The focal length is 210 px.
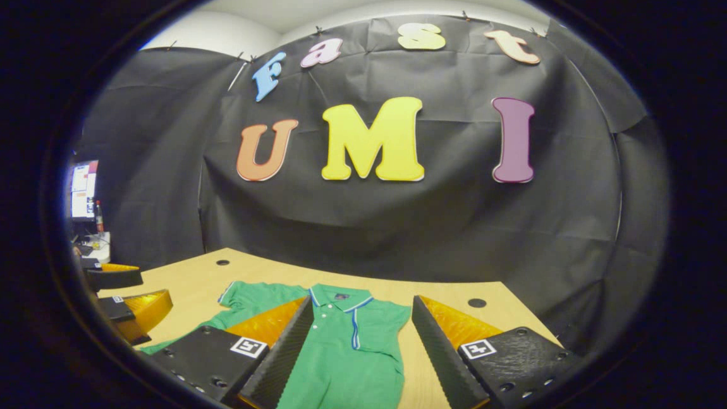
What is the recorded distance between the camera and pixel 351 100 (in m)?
0.65

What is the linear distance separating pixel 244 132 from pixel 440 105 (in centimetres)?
85.4

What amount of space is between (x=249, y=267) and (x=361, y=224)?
44.6cm

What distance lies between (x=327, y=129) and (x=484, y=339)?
2.470ft

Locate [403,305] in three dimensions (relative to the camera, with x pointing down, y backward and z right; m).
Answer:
(0.290, -0.448, 0.100)

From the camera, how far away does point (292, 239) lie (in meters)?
0.72

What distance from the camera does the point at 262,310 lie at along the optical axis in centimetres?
37.5

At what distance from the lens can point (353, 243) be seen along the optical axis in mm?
658

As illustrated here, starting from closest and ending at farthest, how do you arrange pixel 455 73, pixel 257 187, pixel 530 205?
pixel 530 205 < pixel 455 73 < pixel 257 187

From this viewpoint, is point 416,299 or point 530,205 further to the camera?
point 530,205

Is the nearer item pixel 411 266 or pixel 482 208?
pixel 482 208

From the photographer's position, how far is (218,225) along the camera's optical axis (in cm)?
83.3

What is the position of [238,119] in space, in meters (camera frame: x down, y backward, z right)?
(-0.516, -0.827, -0.655)

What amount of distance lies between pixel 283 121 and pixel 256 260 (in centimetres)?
66.3

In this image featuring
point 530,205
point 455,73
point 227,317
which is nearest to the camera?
point 227,317

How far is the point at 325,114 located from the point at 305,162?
22.0 centimetres

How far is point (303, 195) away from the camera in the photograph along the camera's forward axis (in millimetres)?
689

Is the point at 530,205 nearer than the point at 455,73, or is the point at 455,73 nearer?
the point at 530,205

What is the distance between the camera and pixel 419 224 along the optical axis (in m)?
0.59

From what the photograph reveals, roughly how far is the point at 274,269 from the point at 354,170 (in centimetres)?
47.0

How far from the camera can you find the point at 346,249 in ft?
2.19

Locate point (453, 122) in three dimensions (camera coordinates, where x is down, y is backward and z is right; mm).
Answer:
(-287, -528, 273)

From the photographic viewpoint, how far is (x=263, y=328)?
8.5 cm
